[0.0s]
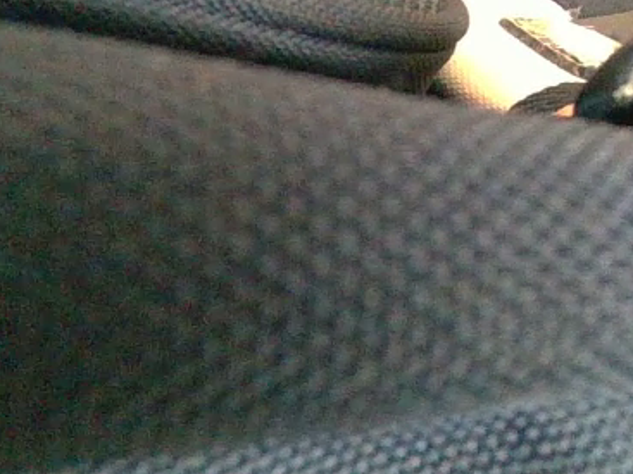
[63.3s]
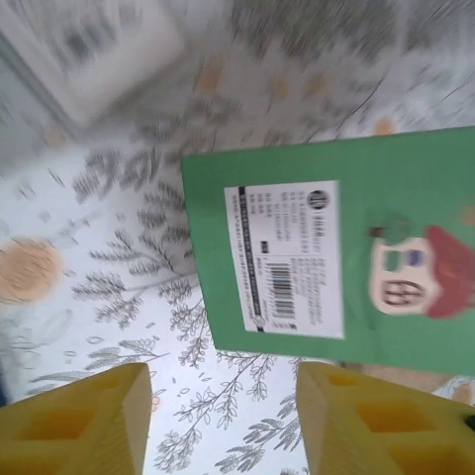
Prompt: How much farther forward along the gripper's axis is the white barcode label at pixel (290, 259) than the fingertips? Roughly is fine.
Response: 2 inches

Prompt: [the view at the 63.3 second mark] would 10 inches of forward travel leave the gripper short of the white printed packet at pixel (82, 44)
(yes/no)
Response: no

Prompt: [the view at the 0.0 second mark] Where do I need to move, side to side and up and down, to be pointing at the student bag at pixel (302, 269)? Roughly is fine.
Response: left 0 inches / up 2 inches

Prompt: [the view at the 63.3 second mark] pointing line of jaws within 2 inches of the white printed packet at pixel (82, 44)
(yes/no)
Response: no

